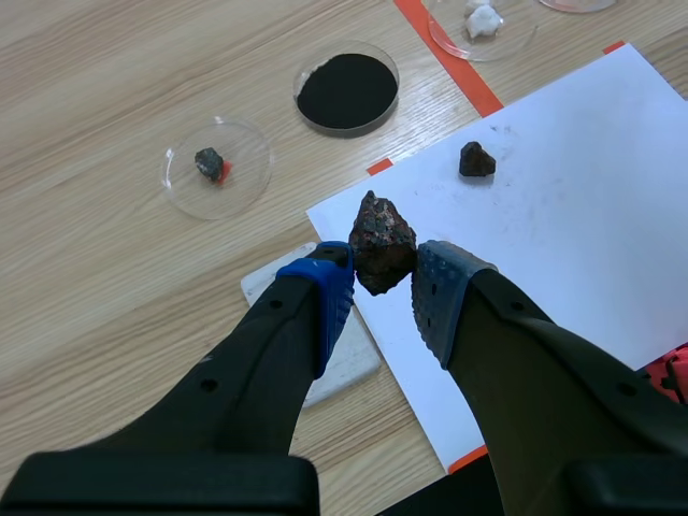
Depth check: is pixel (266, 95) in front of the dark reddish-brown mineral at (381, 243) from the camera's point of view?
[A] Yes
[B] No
[B] No
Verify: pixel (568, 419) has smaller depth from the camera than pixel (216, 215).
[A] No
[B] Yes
[B] Yes
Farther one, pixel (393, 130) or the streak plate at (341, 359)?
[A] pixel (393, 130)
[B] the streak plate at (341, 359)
[A] pixel (393, 130)
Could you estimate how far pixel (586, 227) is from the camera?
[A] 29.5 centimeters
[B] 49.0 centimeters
[A] 29.5 centimeters
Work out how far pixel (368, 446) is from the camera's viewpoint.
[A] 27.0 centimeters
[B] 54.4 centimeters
[A] 27.0 centimeters
